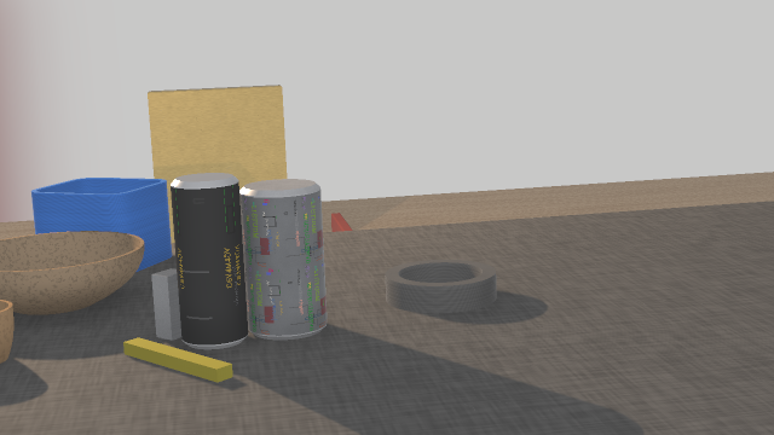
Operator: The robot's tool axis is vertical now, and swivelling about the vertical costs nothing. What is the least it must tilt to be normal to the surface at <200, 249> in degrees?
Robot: 90°
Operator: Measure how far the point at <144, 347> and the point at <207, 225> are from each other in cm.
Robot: 10.6 cm
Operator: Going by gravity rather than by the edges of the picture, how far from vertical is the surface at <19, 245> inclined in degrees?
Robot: 11°
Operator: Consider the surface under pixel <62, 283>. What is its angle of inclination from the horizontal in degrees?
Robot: 70°
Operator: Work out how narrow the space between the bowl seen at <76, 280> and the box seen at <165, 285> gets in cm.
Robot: 8.4 cm
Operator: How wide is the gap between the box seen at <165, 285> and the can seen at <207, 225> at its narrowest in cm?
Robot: 0.5 cm
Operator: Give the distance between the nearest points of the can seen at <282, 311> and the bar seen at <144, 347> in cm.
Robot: 7.3 cm
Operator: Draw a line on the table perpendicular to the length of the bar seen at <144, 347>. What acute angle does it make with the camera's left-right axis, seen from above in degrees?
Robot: 48°
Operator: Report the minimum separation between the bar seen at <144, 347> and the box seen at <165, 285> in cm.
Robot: 2.9 cm
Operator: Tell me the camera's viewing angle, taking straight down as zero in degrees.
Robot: 79°
